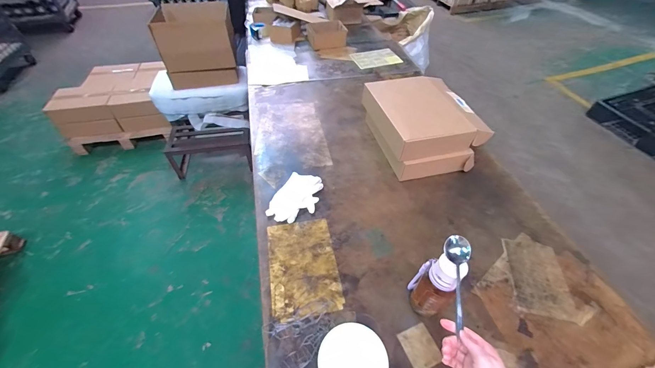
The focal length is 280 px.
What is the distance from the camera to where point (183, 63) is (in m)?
1.64

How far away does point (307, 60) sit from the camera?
59.93 inches

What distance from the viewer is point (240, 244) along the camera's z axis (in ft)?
5.42

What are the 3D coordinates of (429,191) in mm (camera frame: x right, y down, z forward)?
(341, 24, 931)

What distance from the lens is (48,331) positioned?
1.28 meters

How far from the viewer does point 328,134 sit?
1117 mm

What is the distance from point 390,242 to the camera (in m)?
0.80

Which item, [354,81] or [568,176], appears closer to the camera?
[354,81]

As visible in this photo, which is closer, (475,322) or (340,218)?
(475,322)

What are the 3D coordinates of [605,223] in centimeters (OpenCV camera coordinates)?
(182.4, 26.2, 182.7)

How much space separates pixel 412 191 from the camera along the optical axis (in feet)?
3.05

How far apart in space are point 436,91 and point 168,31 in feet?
4.60

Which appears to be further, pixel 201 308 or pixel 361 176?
pixel 201 308

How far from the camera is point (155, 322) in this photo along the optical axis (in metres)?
1.36

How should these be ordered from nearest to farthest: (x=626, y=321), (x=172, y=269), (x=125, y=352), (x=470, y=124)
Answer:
(x=626, y=321), (x=470, y=124), (x=125, y=352), (x=172, y=269)

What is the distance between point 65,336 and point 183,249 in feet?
1.96

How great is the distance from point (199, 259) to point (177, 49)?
3.923ft

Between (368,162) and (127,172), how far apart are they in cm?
190.4

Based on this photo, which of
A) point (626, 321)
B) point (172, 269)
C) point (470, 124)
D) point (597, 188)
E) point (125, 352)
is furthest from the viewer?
point (597, 188)

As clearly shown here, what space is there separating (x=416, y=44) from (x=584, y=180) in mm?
1562

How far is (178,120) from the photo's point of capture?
1.88 metres

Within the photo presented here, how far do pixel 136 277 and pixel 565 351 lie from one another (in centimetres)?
179.4

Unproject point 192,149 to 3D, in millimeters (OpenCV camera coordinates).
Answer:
(-974, -252, 2006)
